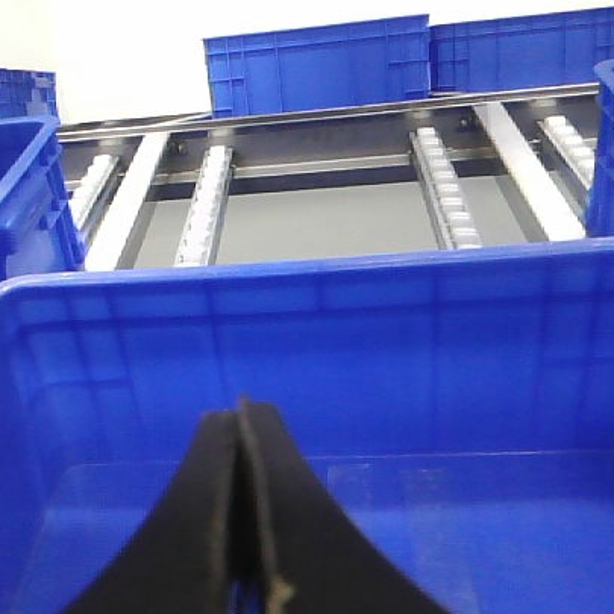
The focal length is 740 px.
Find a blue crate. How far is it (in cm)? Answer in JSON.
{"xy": [358, 64], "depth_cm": 145.4}
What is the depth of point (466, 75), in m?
1.76
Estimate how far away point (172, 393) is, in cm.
51.7
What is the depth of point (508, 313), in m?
0.46
